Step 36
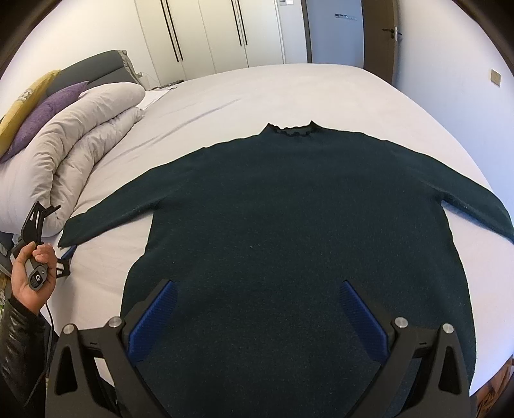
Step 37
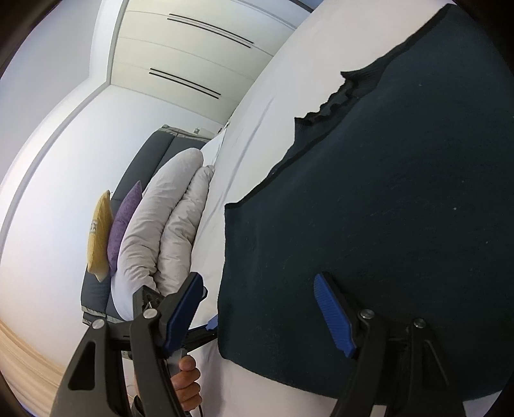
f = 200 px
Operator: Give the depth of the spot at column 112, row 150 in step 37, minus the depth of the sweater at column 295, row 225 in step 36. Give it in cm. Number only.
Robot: 140.7
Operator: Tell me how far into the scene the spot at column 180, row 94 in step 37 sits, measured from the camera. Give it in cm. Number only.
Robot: 208.4
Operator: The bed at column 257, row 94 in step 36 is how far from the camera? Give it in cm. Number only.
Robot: 65.2
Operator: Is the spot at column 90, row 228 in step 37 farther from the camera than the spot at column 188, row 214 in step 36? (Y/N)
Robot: Y.
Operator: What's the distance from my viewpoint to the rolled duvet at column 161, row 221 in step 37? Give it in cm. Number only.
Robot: 73.9
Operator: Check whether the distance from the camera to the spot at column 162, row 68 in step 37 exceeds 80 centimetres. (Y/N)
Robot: Y.
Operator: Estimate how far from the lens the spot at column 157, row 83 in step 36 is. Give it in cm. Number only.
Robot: 187.5
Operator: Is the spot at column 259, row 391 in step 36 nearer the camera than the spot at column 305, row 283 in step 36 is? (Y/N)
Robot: Y.
